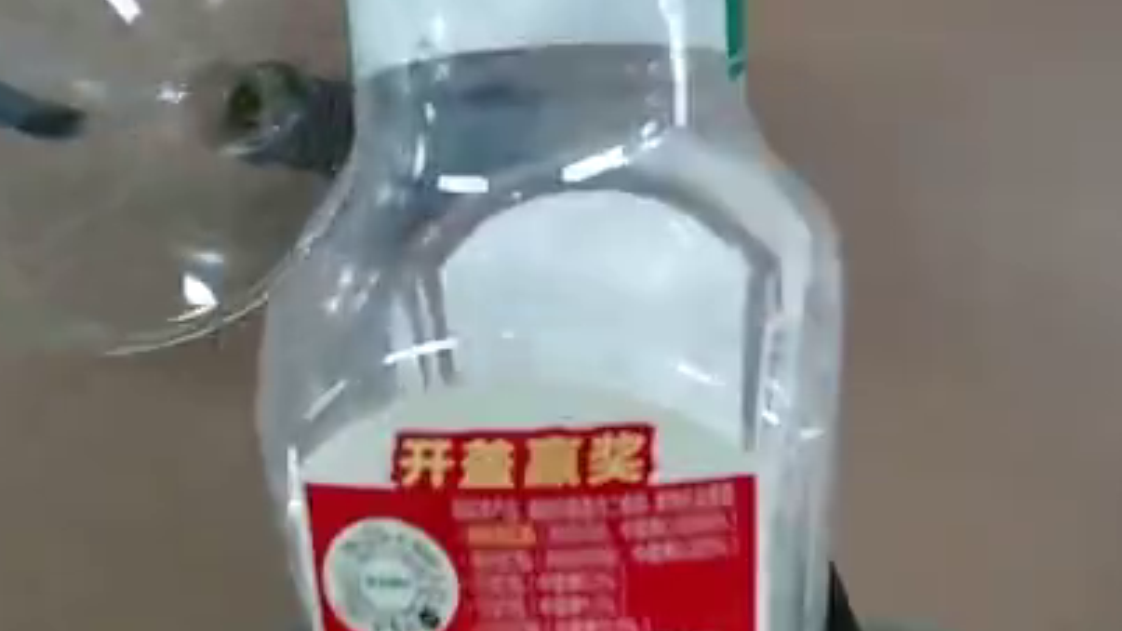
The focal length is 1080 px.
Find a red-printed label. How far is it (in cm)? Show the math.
Pixel: (531, 596)
Edges: (319, 597), (751, 585)
Span in pixels = √((751 − 319)² + (597 − 585)²) = 432 px
True span ≈ 3.9 cm
Distance from the camera = focal length × true span ÷ span in pixels = 1080 × 3.9 ÷ 432 = 9.8 cm
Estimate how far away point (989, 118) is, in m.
0.57
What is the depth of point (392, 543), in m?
0.10
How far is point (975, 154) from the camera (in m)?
0.57
